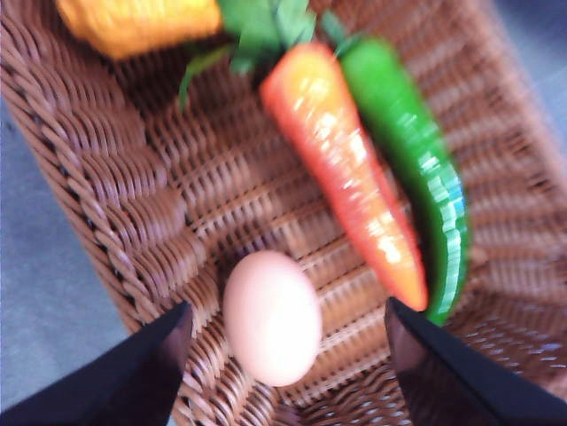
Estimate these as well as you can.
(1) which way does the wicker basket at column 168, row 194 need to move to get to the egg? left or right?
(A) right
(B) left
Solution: A
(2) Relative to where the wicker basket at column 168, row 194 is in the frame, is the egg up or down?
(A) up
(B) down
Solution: B
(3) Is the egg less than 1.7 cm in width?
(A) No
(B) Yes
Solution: A
